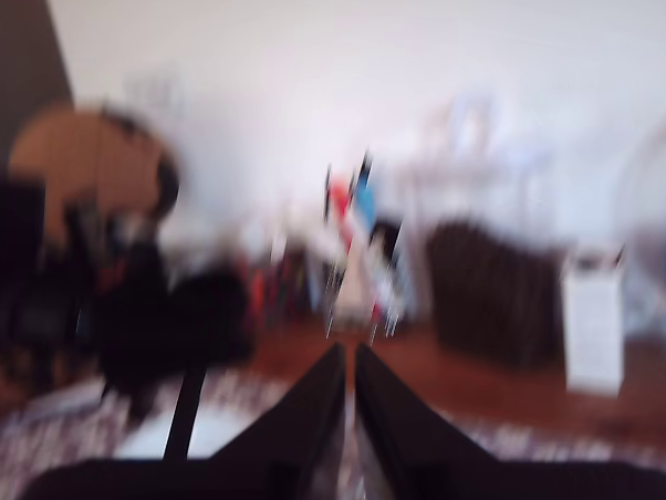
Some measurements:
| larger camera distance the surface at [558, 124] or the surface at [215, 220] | The surface at [215, 220] |
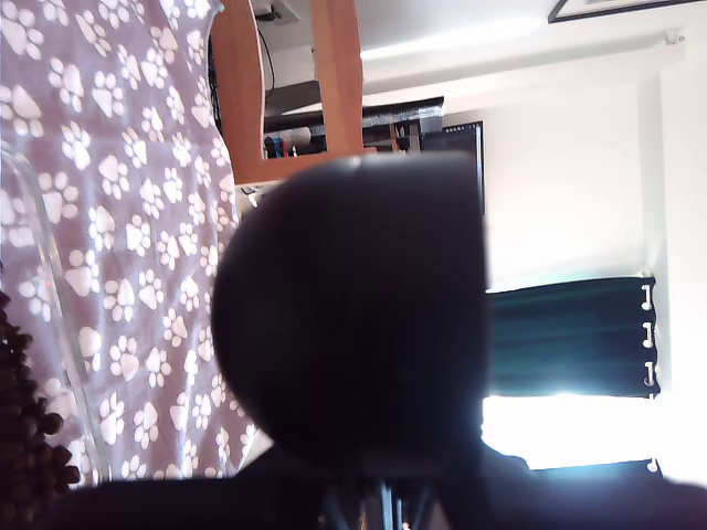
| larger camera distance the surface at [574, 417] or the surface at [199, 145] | The surface at [574, 417] |
